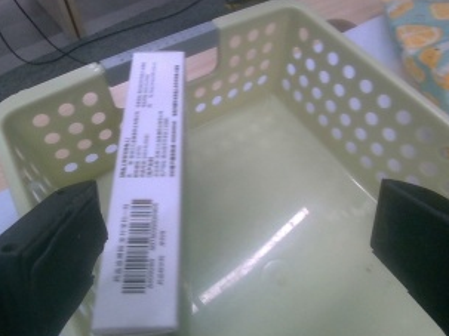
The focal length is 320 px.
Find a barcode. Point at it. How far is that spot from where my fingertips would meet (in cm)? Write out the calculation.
Where the fingertips would meet: at (235, 193), depth ≈ 11.2 cm
Barcode: at (141, 228), depth ≈ 12.3 cm
Ahead = object depth - fingertip depth = 12.3 - 11.2 = 1.1 cm
Right of the fingertips ≈ -3.5 cm
Down from the fingertips ≈ 1.4 cm
Straight-line distance = √(ahead² + right² + down²) = √(1.1² + (-3.5)² + 1.4²) = 3.9 cm
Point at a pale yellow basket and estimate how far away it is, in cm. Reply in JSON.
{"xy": [308, 125], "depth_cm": 26.1}
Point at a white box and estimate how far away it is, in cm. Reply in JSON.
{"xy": [137, 313], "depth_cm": 10.8}
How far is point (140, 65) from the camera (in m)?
0.170
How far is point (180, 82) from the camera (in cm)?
16.5
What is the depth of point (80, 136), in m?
0.205
